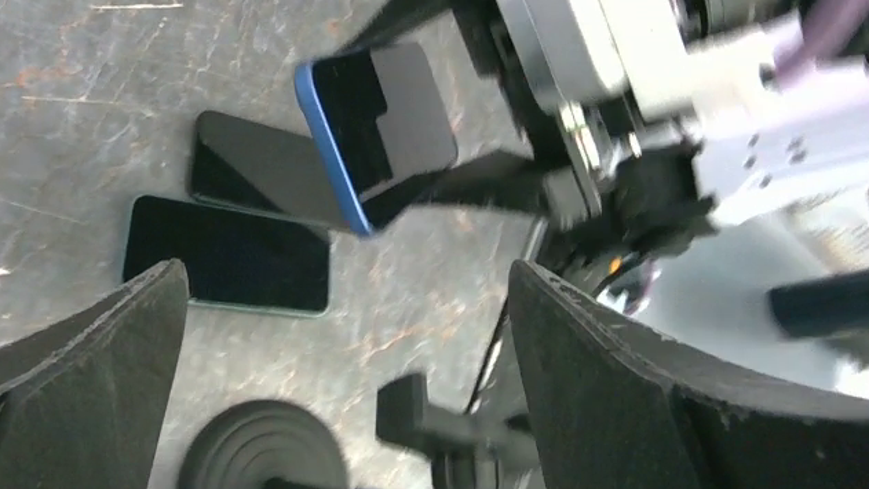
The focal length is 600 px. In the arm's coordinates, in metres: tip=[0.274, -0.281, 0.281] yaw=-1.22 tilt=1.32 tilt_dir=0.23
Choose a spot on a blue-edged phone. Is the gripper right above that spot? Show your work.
Blue-edged phone: at (368, 91)
Spot straight below the gripper: (170, 385)
Offset right in the picture ≈ 0.034 m
Offset up in the picture ≈ 0.097 m
Picture right, in the arm's axes = (cos(yaw), sin(yaw)) = (cos(-1.22), sin(-1.22)) = (0.344, -0.939)
Picture up, in the arm's axes = (-sin(yaw), cos(yaw)) = (0.939, 0.344)
Move = offset right × picture right + offset up × picture up = 0.034 × (0.344, -0.939) + 0.097 × (0.939, 0.344) = (0.103, 0.001) m
New position = tip + move = (0.274, -0.281) + (0.103, 0.001) = (0.377, -0.280) m
Length of the move = √(0.103² + 0.001²) = 0.103 m
Lined up (within 0.02 m)? 0.103 ≥ 0.02, so no
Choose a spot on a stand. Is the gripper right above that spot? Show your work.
Stand: at (262, 474)
Spot straight below the gripper: (170, 385)
Offset right in the picture ≈ 0.061 m
Offset up in the picture ≈ -0.052 m
Picture right, in the arm's axes = (cos(yaw), sin(yaw)) = (cos(-1.22), sin(-1.22)) = (0.344, -0.939)
Picture up, in the arm's axes = (-sin(yaw), cos(yaw)) = (0.939, 0.344)
Move = offset right × picture right + offset up × picture up = 0.061 × (0.344, -0.939) + (-0.052) × (0.939, 0.344) = (-0.028, -0.075) m
New position = tip + move = (0.274, -0.281) + (-0.028, -0.075) = (0.246, -0.356) m
Length of the move = √((-0.028)² + (-0.075)²) = 0.080 m
Lined up (within 0.02 m)? 0.080 ≥ 0.02, so no
